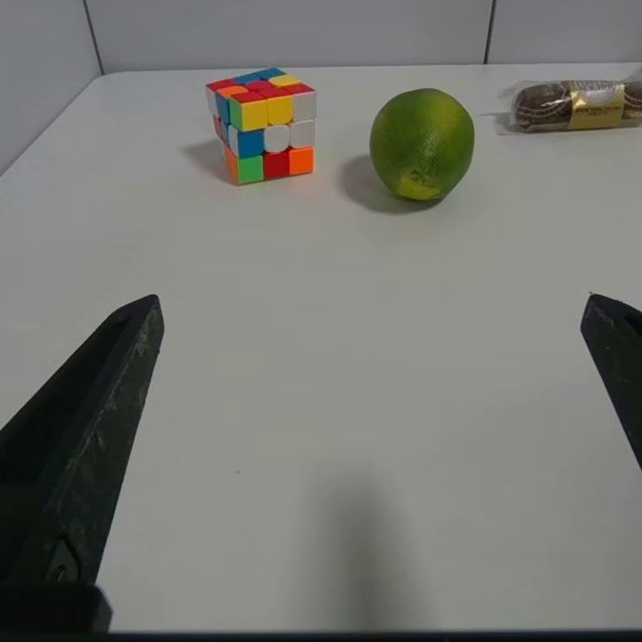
Q1. Is the fruit @ (422, 136)'s width bigger than 0.04 m? Answer yes or no.
A1. Yes.

Q2. Along the viewing direction, how far away is the fruit @ (422, 136)?
A2. Roughly 0.331 m.

